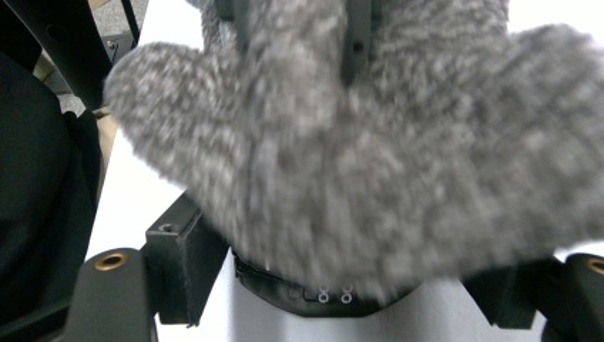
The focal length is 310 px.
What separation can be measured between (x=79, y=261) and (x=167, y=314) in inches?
6.51

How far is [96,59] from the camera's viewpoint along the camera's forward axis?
1.300 feet

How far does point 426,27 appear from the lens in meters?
0.085

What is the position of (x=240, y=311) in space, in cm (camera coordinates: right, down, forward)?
(-2.1, 4.9, 10.7)

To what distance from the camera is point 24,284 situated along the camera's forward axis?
0.174 m

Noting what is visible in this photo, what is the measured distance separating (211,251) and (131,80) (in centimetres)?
5.3

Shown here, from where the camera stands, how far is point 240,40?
0.075 m

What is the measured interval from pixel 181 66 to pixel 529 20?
0.625 feet

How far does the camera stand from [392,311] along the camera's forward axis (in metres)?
0.104

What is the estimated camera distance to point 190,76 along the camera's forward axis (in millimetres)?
83

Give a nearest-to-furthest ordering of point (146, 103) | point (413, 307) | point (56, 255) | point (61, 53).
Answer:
point (146, 103)
point (413, 307)
point (56, 255)
point (61, 53)

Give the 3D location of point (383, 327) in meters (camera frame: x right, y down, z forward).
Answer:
(0.027, 0.052, 0.102)

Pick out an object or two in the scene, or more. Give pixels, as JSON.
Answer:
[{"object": "cloth", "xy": [356, 157]}]

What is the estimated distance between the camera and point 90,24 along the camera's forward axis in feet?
1.219

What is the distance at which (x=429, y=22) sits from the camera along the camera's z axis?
0.085 m

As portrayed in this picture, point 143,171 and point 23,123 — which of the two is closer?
point 143,171

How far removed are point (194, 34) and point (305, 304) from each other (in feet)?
0.540

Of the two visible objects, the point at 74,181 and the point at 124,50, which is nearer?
the point at 74,181
